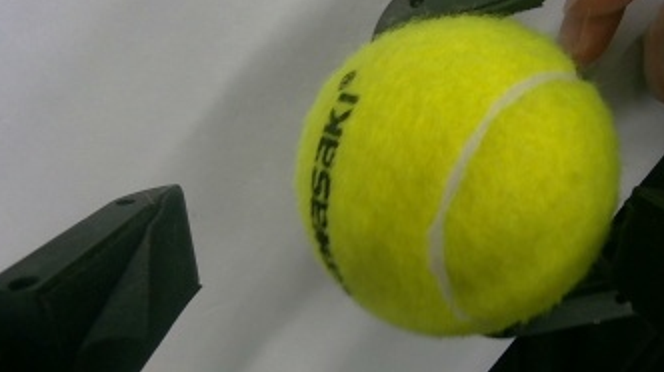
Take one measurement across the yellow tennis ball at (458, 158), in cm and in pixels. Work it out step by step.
Real size: about 6.2 cm
Endpoints: (458, 17), (458, 333)
Size in pixels = 333 - 17 = 316 px
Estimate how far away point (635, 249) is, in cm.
8.5
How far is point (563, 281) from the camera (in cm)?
8.6
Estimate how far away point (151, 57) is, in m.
0.142
